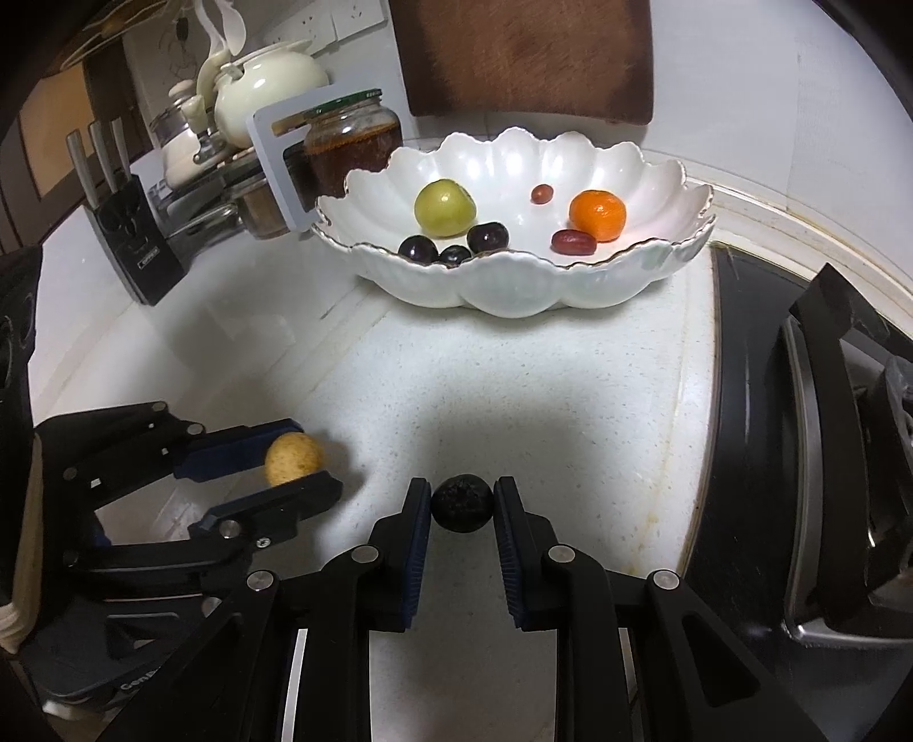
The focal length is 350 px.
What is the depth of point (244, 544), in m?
0.083
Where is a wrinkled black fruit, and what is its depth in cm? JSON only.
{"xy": [463, 503], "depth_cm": 11.3}
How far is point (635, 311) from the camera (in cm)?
19.5
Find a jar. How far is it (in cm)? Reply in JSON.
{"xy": [350, 143], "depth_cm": 25.2}
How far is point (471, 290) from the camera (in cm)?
15.1
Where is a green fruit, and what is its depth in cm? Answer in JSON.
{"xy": [444, 207], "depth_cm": 23.5}
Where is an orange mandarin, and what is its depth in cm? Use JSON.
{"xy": [597, 214], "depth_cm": 21.5}
